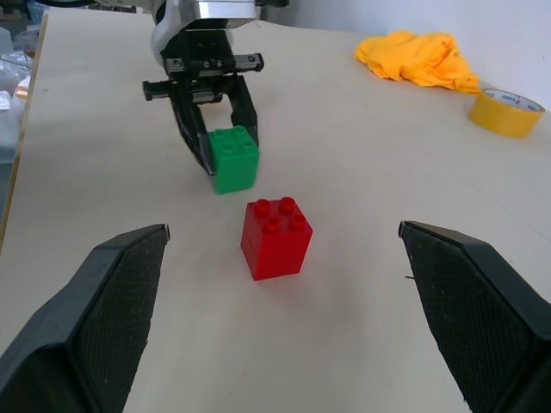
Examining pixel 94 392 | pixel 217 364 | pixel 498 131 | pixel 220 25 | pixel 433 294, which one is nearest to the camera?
pixel 94 392

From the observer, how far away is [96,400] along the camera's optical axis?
0.061 metres

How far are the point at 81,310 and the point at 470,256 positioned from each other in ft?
0.254

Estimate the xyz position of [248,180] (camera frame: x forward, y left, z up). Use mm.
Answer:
(268, 17, 19)

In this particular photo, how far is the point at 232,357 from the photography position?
0.539ft

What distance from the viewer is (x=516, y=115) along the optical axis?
47.4 centimetres

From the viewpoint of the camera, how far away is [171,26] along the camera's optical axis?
23.3cm

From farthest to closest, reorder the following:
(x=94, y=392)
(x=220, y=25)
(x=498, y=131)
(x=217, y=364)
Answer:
(x=498, y=131)
(x=220, y=25)
(x=217, y=364)
(x=94, y=392)

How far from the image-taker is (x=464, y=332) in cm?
7.2

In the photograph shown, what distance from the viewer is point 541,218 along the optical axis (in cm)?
30.7

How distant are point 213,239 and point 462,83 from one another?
0.610 meters

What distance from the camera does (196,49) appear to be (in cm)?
24.9

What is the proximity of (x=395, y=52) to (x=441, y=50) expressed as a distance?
9.9 cm

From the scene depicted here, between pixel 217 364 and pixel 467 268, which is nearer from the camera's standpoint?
pixel 467 268

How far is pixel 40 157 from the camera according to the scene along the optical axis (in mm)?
266

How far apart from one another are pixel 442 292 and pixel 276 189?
202 mm

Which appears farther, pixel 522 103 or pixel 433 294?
pixel 522 103

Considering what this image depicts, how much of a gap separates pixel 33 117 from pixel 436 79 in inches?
24.42

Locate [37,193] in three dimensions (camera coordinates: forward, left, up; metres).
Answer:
(0.235, 0.163, 0.008)

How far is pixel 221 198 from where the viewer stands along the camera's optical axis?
256 mm

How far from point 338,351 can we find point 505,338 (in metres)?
0.124

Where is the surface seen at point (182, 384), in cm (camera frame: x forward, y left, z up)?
(15.1, 3.9, -8.0)

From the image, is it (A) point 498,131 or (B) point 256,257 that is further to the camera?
(A) point 498,131
